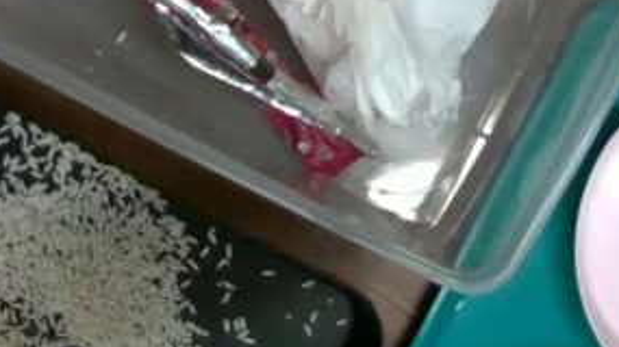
> What is the depth value of the surface at (396, 55)? Roughly is fine.
317 mm.
> How far away does the surface at (511, 341) sit from the point where this was shot? Roughly is fine.
369 mm.
> Tell me how far into the scene the surface at (248, 326) sits, measured from the camera. Roughly is fine.
365 mm.
> depth of the surface at (309, 50)
Roughly is fine.
328 mm.
